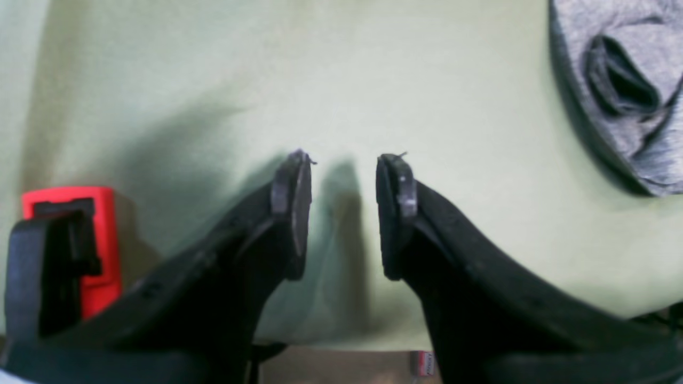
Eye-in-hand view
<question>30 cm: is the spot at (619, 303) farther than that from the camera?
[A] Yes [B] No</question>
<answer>B</answer>
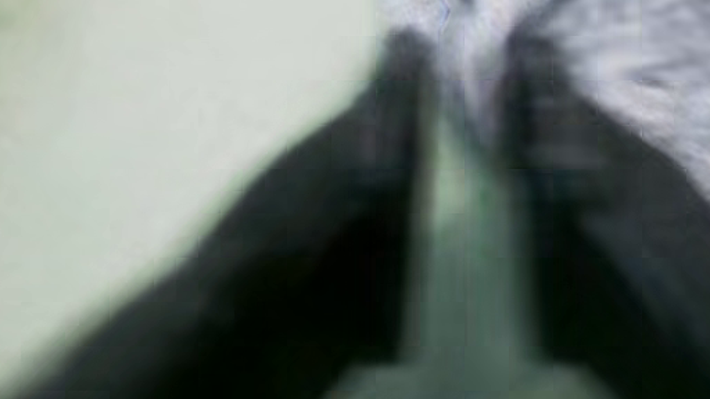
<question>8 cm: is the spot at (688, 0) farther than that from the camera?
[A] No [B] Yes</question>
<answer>B</answer>
